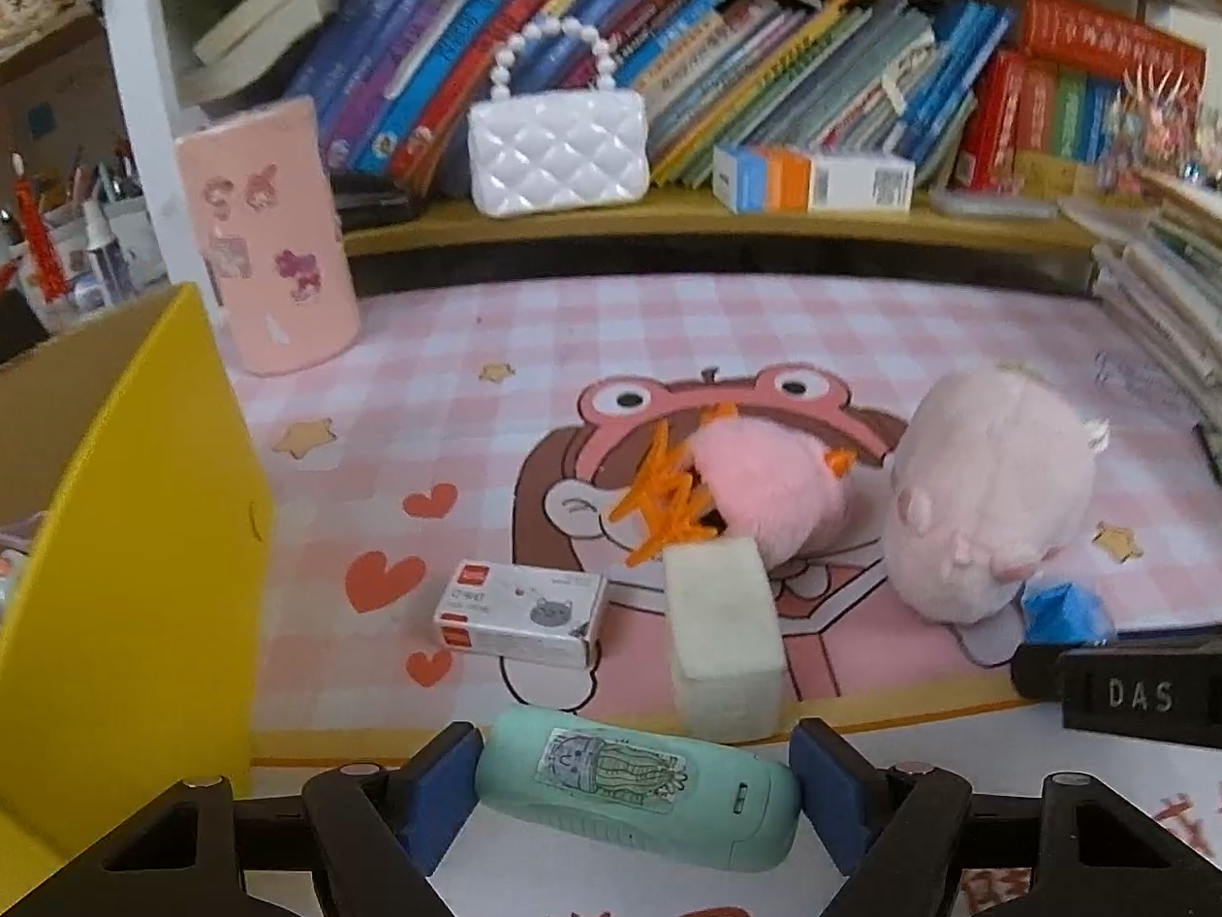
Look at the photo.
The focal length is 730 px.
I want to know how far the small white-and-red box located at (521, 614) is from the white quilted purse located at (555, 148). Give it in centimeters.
Roughly 34.8 centimeters.
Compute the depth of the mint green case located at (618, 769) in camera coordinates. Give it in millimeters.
I'd say 133 millimeters.
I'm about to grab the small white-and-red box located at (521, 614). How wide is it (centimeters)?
About 3.3 centimeters, judging by the image.
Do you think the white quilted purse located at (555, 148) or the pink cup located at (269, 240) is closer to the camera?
The pink cup sits closer.
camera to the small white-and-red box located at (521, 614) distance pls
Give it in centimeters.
Around 23.4 centimeters.
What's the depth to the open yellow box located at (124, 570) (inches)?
Roughly 5.9 inches from the viewpoint.
